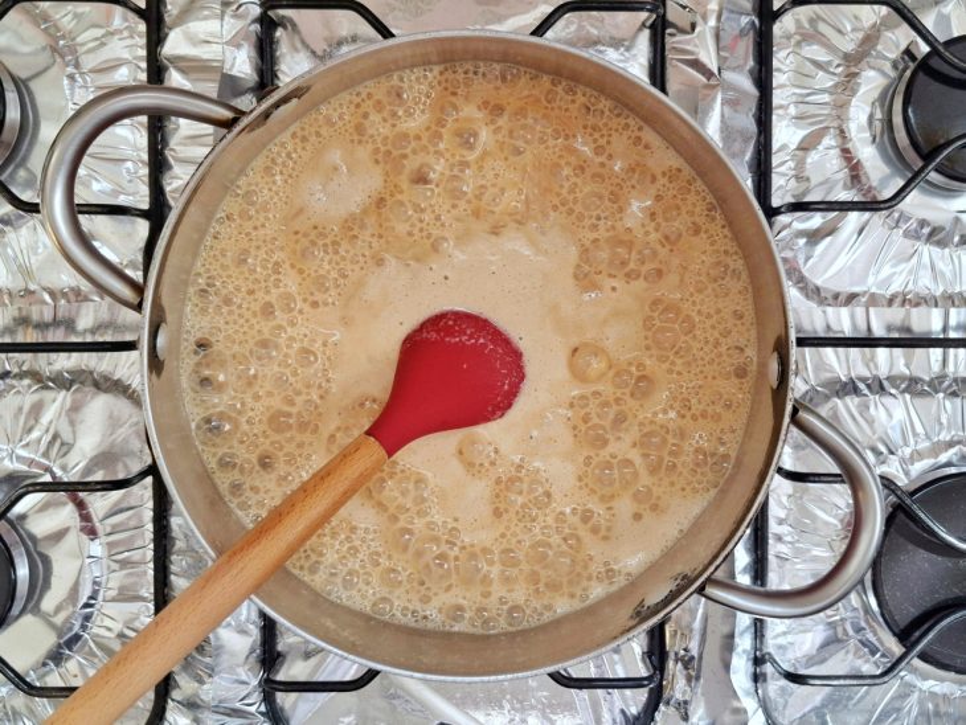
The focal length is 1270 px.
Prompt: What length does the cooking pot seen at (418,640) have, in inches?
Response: Approximately 16.0 inches.

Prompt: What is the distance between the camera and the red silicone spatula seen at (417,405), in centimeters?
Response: 55.2 centimeters, roughly.

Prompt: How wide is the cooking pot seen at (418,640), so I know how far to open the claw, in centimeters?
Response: Approximately 28.9 centimeters.

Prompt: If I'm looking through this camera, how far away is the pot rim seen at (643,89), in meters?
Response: Close to 0.550 meters.

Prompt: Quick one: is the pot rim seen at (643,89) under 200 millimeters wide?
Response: No

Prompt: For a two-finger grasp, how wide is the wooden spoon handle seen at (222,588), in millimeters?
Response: Around 18 millimeters across.

